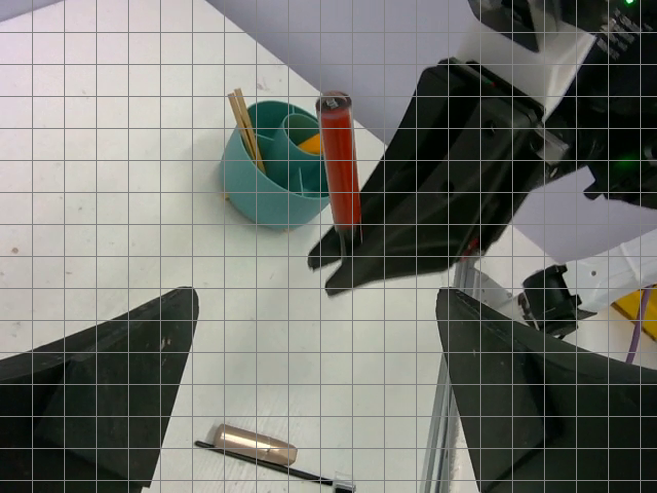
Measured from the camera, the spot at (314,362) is 18.3 inches away.
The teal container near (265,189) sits 17.5 inches from the camera.
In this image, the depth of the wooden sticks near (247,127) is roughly 17.4 inches.
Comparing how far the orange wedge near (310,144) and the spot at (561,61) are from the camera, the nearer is the spot at (561,61).
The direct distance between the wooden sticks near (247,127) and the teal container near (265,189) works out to 2.8 inches.
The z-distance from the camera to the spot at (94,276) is 15.1 inches.
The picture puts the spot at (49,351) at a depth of 3.4 inches.
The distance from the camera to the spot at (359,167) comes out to 26.9 inches.
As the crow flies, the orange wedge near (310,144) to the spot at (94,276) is 10.6 inches.
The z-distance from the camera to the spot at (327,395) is 17.8 inches.
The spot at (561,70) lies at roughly 6.8 inches from the camera.
